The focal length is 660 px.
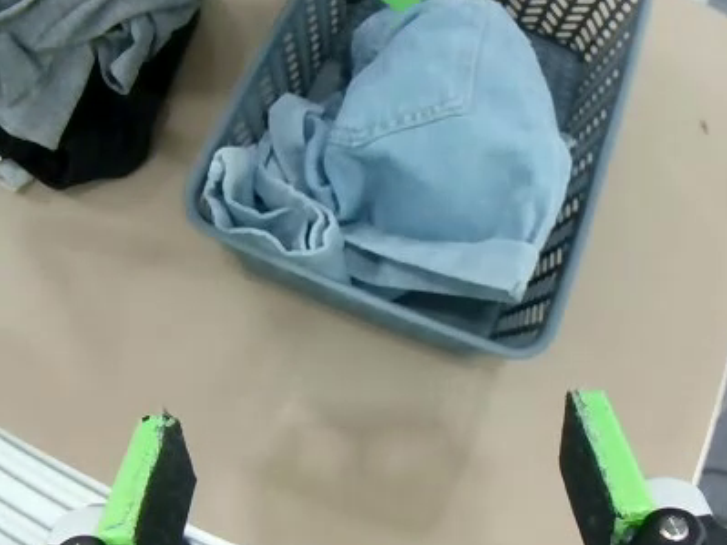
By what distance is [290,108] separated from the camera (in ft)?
1.377

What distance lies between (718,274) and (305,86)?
0.368 meters

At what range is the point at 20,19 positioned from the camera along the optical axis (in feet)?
1.303

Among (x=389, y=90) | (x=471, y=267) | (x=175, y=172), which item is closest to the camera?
(x=471, y=267)

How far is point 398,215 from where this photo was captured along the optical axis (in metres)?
0.392

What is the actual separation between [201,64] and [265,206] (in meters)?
0.184

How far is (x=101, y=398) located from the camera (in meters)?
0.457

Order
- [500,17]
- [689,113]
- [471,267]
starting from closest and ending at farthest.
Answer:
[471,267]
[500,17]
[689,113]

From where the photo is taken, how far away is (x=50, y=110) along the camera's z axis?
428 millimetres

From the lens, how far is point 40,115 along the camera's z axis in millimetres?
428

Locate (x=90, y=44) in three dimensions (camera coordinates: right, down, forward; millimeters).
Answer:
(-195, -161, 426)

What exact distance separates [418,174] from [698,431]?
1.018ft

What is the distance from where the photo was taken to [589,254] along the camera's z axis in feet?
1.626

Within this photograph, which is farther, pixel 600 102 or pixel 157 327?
pixel 157 327

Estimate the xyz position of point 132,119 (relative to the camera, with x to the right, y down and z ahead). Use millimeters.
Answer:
(-172, -113, 463)

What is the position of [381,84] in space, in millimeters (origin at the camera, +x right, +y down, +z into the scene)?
(10, -112, 385)

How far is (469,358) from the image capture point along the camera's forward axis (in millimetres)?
474

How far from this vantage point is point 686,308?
19.24 inches

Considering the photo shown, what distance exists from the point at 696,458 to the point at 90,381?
46.7cm

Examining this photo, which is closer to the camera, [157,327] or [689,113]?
[157,327]

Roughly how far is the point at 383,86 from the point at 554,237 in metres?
0.146

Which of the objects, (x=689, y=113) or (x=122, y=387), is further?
(x=689, y=113)

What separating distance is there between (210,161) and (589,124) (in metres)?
0.253
